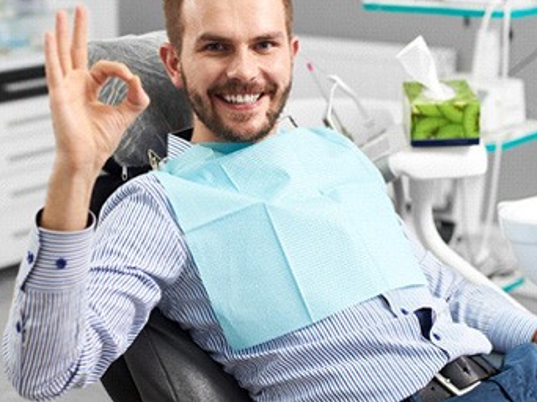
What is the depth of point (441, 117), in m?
2.377
